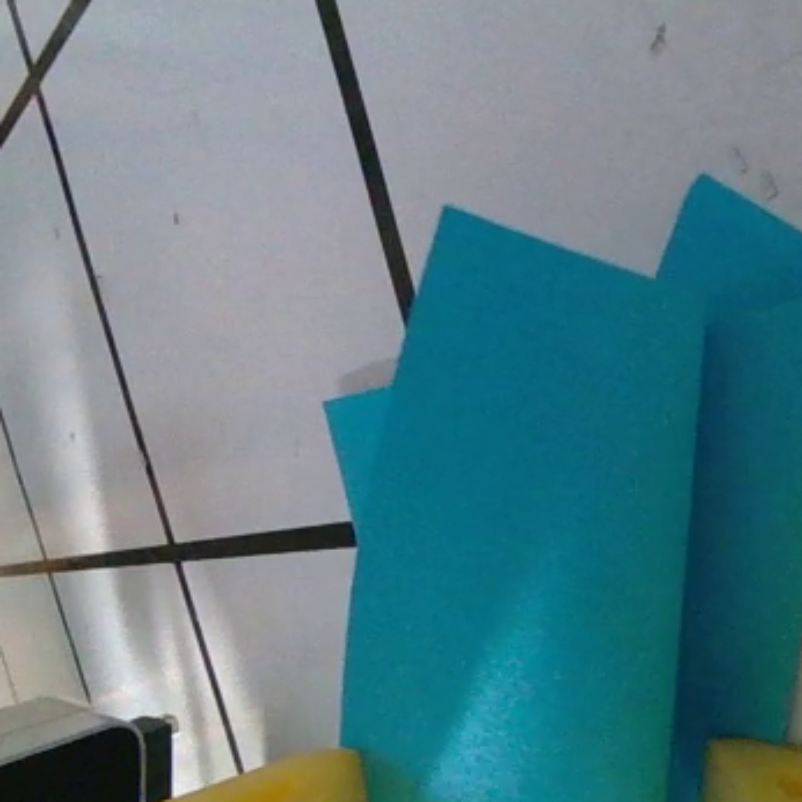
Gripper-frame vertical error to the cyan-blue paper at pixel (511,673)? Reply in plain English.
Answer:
You need 1.8 centimeters up.
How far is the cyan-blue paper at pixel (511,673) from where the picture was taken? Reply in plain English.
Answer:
Estimated at 8.3 centimeters.
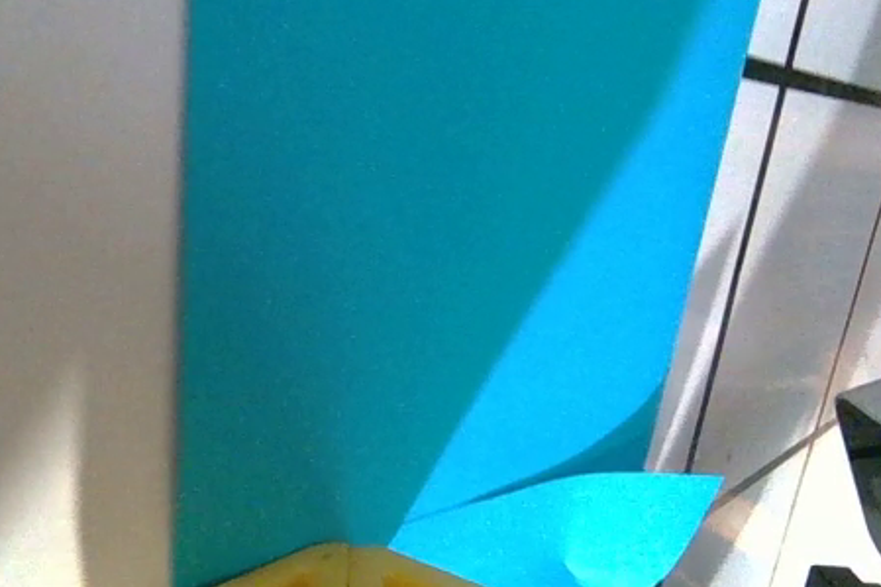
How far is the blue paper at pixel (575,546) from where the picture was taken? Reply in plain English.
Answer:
Estimated at 13.1 centimeters.
